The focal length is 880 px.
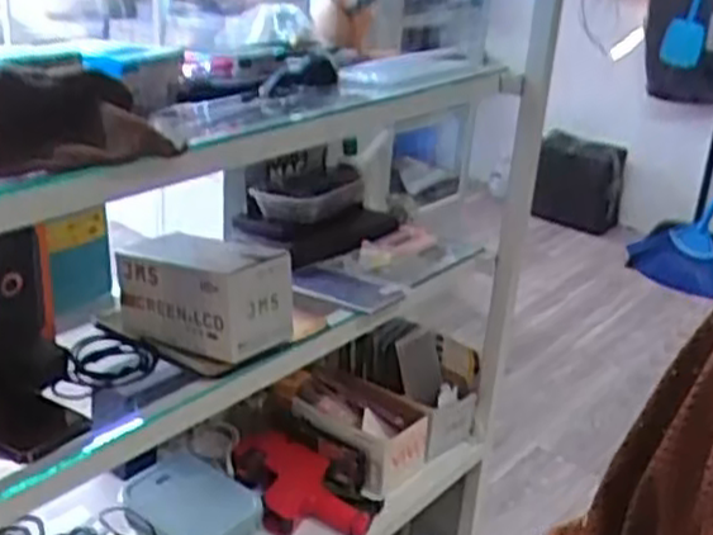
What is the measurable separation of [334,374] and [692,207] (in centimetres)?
179.3

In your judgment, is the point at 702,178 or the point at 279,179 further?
the point at 702,178

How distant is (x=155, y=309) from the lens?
907 millimetres

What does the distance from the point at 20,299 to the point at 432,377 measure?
0.611m

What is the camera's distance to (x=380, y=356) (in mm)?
1247

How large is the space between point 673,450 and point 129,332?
722mm

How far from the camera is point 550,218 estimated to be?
262.5 cm

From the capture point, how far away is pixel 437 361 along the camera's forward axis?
128.8cm

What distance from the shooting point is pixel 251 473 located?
1.159 meters

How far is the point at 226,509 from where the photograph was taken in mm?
1099

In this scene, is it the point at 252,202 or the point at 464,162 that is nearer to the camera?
the point at 252,202

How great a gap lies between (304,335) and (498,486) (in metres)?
0.895

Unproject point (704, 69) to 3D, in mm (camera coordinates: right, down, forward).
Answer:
(1000, -569, 2504)

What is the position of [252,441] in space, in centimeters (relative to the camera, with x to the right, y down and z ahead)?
(-13.9, 23.3, 118.0)

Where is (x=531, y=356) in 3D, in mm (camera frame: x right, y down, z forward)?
(431, 220, 2158)

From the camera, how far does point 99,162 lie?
2.140 feet

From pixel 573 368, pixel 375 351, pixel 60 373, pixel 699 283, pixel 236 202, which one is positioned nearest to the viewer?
pixel 60 373

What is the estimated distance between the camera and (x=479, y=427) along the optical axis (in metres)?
1.303

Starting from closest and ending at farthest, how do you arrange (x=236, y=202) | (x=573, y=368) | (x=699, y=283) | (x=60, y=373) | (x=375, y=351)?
(x=60, y=373) < (x=236, y=202) < (x=375, y=351) < (x=573, y=368) < (x=699, y=283)

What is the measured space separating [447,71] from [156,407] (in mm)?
531

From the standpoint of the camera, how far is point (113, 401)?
88.9 centimetres

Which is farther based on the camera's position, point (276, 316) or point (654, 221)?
point (654, 221)

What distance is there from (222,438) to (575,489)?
2.893ft
